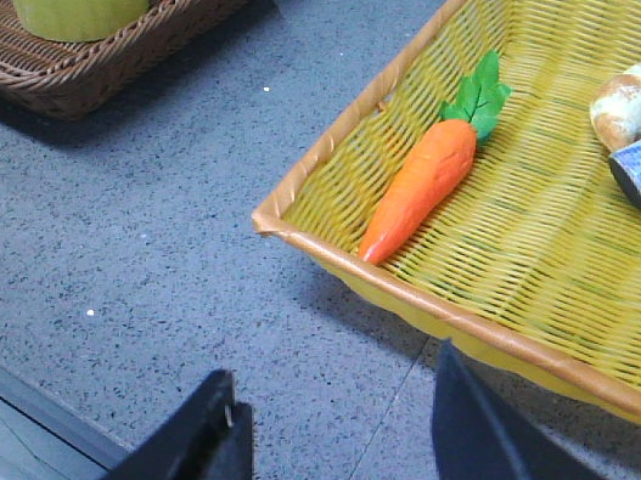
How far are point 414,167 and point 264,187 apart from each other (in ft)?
0.356

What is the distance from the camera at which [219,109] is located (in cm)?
48.1

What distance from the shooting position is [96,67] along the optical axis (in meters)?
0.410

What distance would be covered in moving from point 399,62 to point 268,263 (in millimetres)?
169

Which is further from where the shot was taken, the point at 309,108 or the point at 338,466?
the point at 309,108

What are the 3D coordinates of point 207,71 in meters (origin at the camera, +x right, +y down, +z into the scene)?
(-0.096, -0.144, 0.515)

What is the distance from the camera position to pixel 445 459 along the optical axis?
0.104m

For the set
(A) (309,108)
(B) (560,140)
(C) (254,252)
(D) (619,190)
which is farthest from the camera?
(A) (309,108)

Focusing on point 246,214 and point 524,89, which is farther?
point 524,89

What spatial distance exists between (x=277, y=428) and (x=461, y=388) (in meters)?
0.229

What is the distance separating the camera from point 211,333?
0.346 m

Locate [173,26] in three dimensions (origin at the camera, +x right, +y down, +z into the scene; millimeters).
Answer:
(-113, -165, 468)

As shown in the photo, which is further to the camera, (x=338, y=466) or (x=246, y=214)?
(x=246, y=214)

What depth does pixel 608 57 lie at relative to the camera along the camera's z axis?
51.2cm

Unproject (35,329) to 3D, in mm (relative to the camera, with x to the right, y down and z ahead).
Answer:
(-162, 51, 344)

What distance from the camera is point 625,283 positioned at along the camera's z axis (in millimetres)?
368

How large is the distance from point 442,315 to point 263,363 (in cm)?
11.3

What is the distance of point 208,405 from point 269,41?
49.9 centimetres

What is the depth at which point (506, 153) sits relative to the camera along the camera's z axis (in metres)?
0.444

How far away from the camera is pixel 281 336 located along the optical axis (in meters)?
0.347

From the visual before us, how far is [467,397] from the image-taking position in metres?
0.095

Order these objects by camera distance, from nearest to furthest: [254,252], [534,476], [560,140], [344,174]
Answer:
1. [534,476]
2. [344,174]
3. [254,252]
4. [560,140]

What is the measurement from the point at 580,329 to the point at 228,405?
0.976 feet
